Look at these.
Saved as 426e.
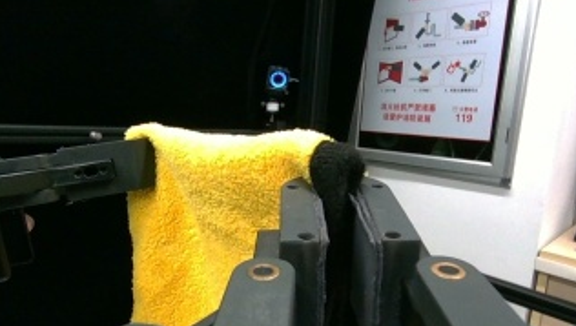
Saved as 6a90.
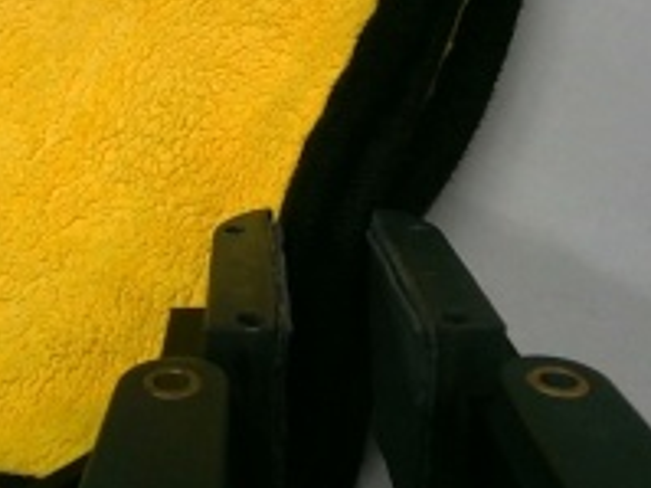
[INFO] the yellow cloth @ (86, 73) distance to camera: 14.4 cm
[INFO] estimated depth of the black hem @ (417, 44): 11.7 cm
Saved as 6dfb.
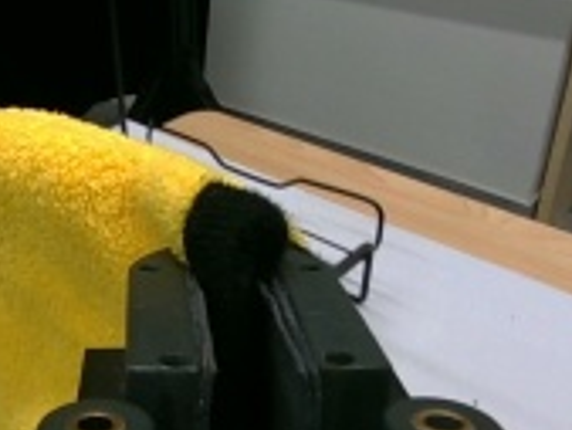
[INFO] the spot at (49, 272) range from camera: 13.5 cm
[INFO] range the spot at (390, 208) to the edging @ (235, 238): 46.8 cm
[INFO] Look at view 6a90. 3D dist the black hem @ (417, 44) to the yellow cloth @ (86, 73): 7.0 cm
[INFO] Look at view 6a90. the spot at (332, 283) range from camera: 9.9 cm
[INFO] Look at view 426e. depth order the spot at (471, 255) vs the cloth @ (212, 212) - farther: the spot at (471, 255)
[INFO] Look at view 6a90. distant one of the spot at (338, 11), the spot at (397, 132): the spot at (338, 11)
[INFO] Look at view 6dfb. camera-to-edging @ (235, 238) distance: 10.1 cm
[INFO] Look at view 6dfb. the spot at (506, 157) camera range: 158.1 cm
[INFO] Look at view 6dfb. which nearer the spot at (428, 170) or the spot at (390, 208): the spot at (390, 208)
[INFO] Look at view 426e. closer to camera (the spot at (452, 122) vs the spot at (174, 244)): the spot at (174, 244)
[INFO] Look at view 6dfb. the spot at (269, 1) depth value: 177.0 cm
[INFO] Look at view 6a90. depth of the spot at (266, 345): 7.3 cm
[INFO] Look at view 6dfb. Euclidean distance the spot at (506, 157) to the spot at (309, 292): 155.2 cm
